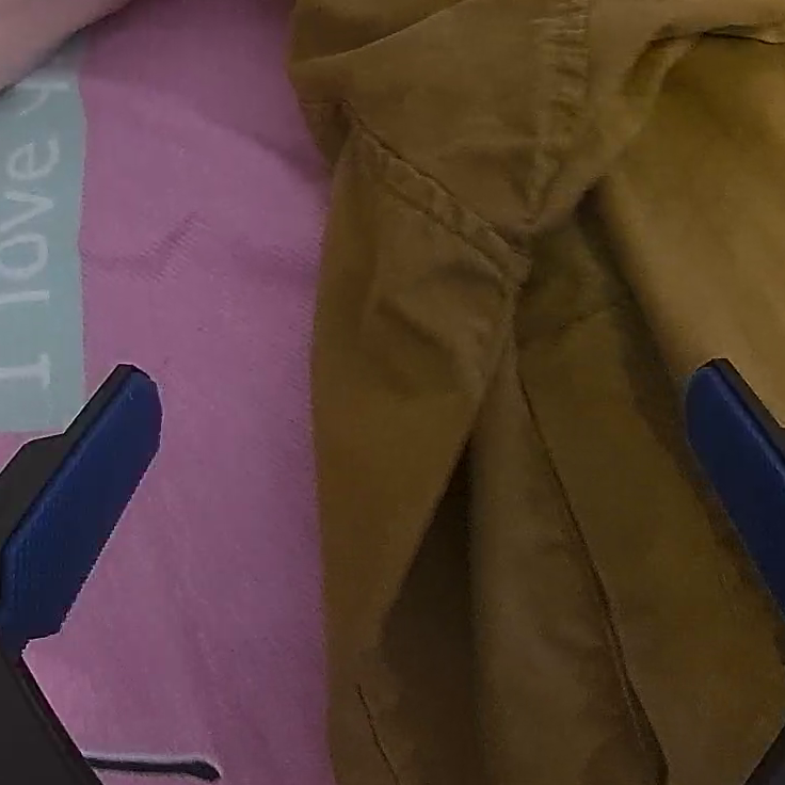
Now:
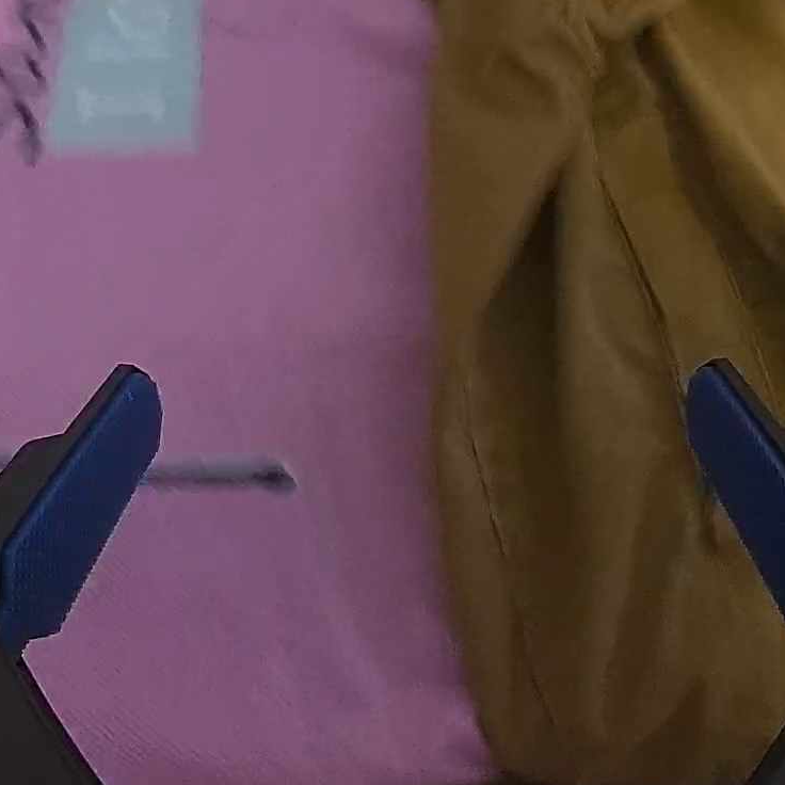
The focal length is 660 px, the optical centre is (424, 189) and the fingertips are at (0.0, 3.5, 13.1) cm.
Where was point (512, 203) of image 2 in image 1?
[409, 517]
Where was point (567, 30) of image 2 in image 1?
[467, 250]
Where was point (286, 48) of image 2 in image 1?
[166, 277]
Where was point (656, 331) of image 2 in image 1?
[596, 613]
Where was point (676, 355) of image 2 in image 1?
[620, 637]
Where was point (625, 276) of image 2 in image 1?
[560, 551]
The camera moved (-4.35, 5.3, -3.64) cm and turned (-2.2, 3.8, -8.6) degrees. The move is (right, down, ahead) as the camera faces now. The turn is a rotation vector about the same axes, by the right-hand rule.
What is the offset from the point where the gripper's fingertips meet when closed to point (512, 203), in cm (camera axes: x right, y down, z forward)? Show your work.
Match in image 1: (409, 517)
Lens distortion: large, but it mostly cancels out here
Without the rotation = (409, 517) rotated by (2.2, -3.8, 8.6) degrees = (319, 479)
Shift in y = 479 - 203 = 276 px
Pixels from centre = 479 - 189 = 290 px
Depth = (focal length × move down - pixels from centre × move ahead) / shift = (660 × 5.3 - 290 × (-3.64)) / 276 = (3498 - (-1055.6)) / 276 = 4553.6 / 276 = 16.5 cm
Right of the camera = (x - centre x) × depth / focal length = (512 - 424) × 16.5 / 660 = 2.2 cm
Down from the camera = (y - centre y) × depth / focal length = (203 - 189) × 16.5 / 660 = 0.3 cm
From the fingertips = (right, down, depth) - fingertips = (2.2, 0.3, 16.5) - (0.0, 3.5, 13.1) = (2.2, -3.2, 3.4) cm
Between the fingers? no
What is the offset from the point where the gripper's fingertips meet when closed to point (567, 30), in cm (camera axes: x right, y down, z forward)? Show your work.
Match in image 1: (467, 250)
Lens distortion: small
Without the rotation = (467, 250) rotated by (2.2, -3.8, 8.6) degrees = (416, 227)
Shift in y = 227 - 30 = 197 px
Pixels from centre = 227 - 189 = 38 px
Depth = (focal length × move down - pixels from centre × move ahead) / shift = (660 × 5.3 - 38 × (-3.64)) / 197 = (3498 - (-138.32)) / 197 = 3636.32 / 197 = 18.5 cm
Right of the camera ≈ 4.2 cm
Down from the camera ≈ -4.6 cm
From the fingertips = (right, down, depth) - fingertips = (4.2, -4.6, 18.5) - (0.0, 3.5, 13.1) = (4.2, -8.1, 5.4) cm
Between the fingers? no
